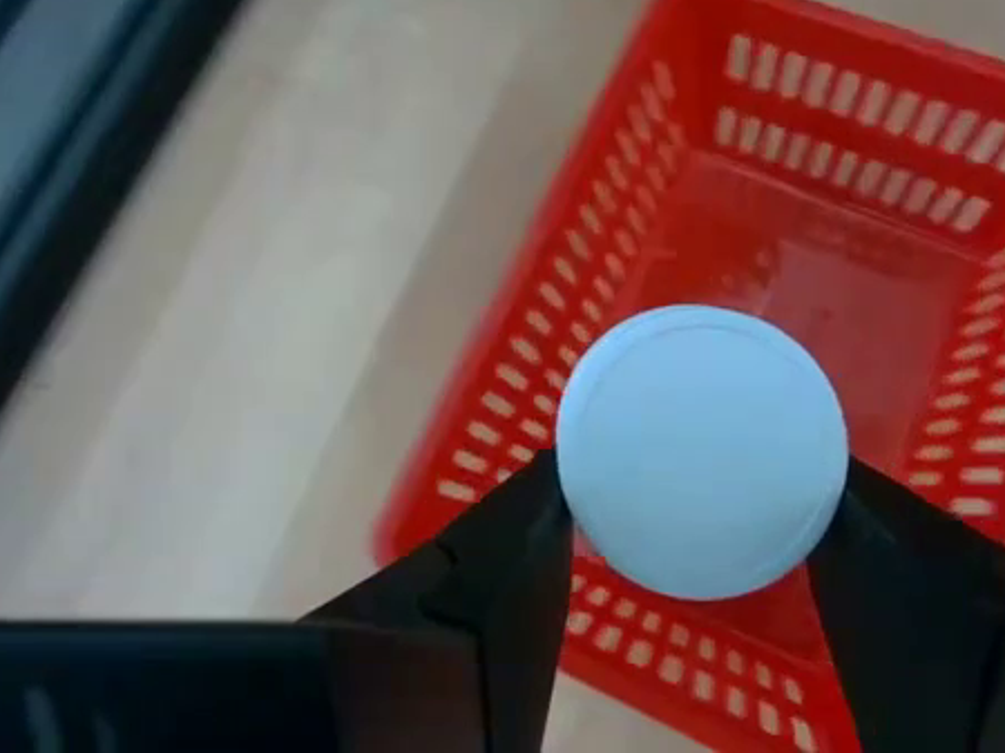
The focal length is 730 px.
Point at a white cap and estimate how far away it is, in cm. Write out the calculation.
Position in the image: (702, 436)
Edges: (702, 307), (702, 597)
Span in the image = 597 − 307 = 290 px
True span ≈ 3.4 cm
Depth = focal length × true span / span in the image = 730 × 3.4 / 290 = 8.6 cm
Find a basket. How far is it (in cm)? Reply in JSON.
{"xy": [836, 179], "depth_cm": 19.9}
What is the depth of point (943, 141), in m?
0.172
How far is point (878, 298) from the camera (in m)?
0.197
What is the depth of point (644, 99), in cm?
17.2
